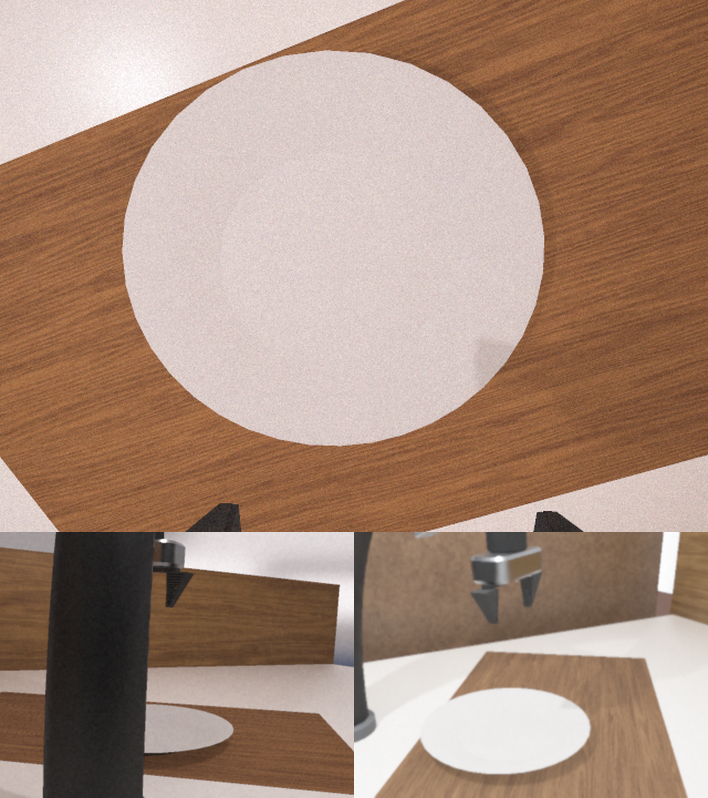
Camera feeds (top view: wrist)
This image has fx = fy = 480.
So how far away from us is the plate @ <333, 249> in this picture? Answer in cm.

Maybe 29.0 cm.

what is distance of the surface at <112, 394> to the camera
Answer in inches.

Close to 12.8 in.

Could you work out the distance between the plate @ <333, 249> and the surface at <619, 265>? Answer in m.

0.179 m or so.

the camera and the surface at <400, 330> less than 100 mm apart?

no

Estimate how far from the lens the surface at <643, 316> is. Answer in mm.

Depth: 320 mm.

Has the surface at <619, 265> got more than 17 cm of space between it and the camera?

yes

